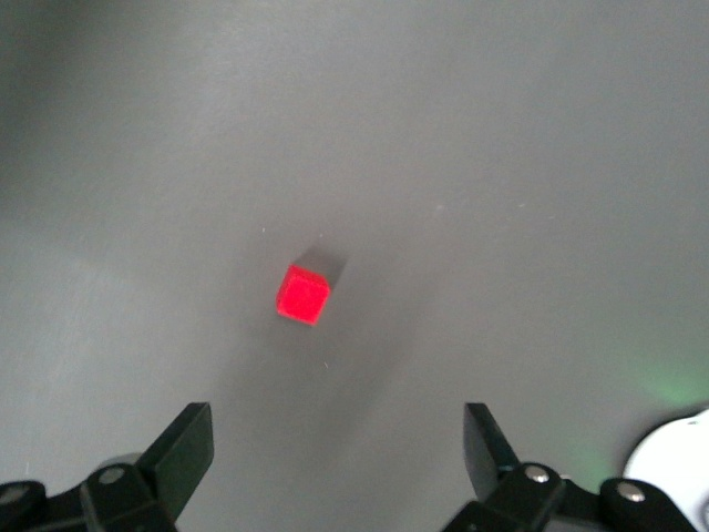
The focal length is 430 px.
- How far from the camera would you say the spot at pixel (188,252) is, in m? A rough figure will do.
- around 0.37 meters
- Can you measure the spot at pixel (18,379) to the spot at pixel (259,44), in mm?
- around 347 millimeters
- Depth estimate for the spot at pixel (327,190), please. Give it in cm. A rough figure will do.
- around 38 centimeters
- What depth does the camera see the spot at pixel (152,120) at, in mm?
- around 334 millimeters
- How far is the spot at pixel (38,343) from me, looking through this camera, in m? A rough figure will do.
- around 0.36 meters
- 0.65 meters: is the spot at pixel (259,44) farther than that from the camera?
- nope
